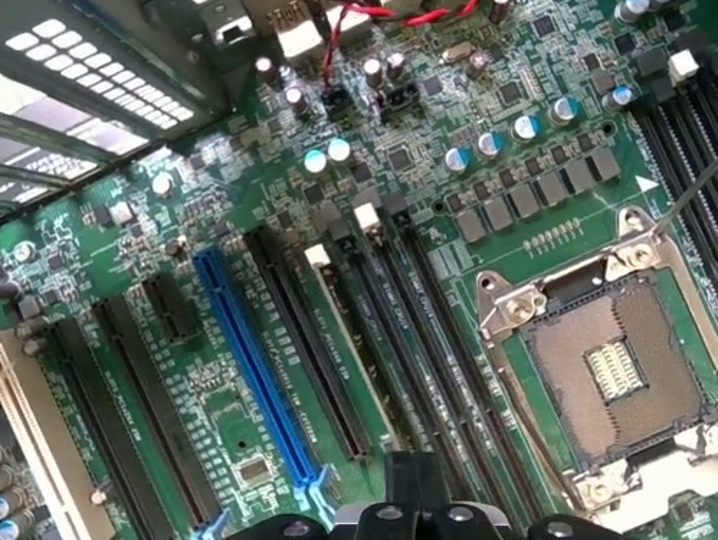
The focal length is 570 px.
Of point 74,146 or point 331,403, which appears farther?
point 331,403

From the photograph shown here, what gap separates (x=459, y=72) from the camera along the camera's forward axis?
0.202 metres

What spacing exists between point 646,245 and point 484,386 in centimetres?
7.5

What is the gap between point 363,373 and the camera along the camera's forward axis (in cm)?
19.7

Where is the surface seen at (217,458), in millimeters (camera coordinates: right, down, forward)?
(-52, 70, 212)

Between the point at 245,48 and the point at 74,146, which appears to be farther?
the point at 245,48

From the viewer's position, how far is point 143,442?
213 millimetres

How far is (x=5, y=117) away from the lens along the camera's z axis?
0.474ft

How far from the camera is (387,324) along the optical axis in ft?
0.669

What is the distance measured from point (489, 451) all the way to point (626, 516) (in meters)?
0.050

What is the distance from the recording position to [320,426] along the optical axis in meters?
0.210

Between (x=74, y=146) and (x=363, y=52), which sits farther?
(x=363, y=52)

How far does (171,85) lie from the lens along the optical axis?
167 millimetres

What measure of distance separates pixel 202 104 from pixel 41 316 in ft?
0.332

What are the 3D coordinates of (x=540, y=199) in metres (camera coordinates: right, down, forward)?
(0.065, -0.025, 0.201)

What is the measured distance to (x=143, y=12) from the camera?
0.487 ft

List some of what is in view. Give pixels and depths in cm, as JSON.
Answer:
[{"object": "ram", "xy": [360, 346], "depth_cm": 20.3}]

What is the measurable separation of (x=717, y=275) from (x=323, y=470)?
155mm
